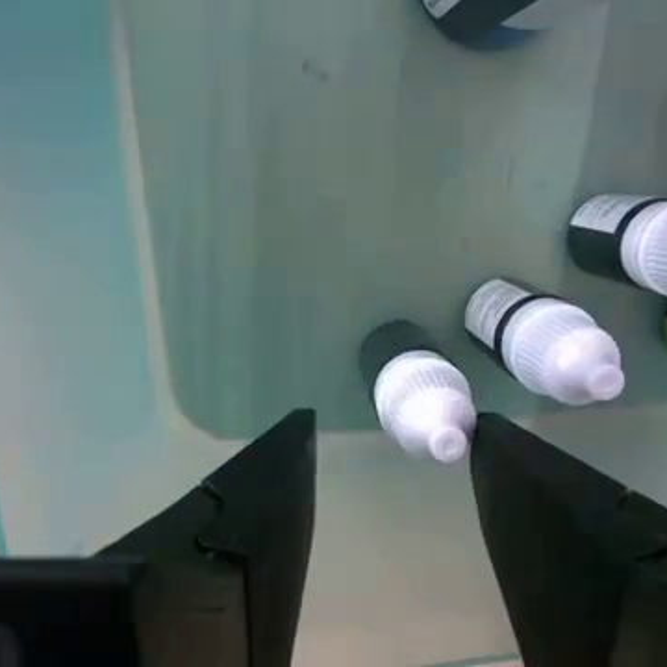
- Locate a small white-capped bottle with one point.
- 423,388
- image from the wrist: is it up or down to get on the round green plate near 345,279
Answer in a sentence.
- This photo doesn't show any round green plate.
